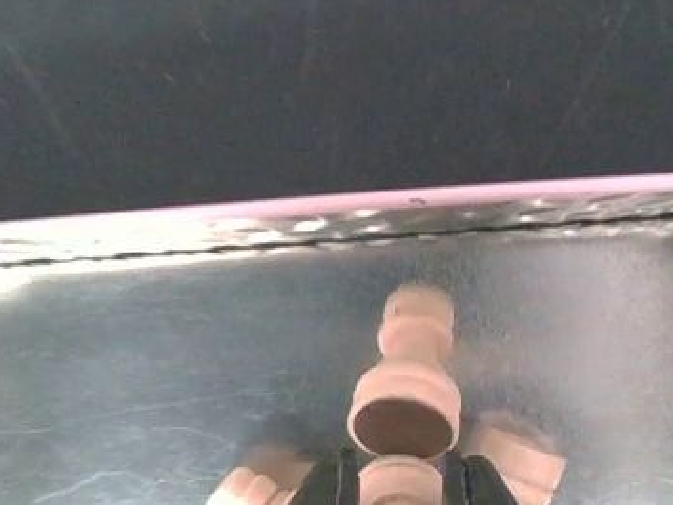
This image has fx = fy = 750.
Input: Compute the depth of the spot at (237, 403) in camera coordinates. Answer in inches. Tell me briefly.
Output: About 5.2 in from the camera.
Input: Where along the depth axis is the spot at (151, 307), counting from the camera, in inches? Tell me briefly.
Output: The depth is 5.4 in.
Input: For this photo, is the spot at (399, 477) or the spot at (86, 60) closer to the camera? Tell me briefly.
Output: Should be the spot at (399, 477).
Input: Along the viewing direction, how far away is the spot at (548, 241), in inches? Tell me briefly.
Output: That's 5.0 in.
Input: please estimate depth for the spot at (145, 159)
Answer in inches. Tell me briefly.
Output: That's 5.6 in.
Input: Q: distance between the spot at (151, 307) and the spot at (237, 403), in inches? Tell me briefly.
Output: About 0.9 in.
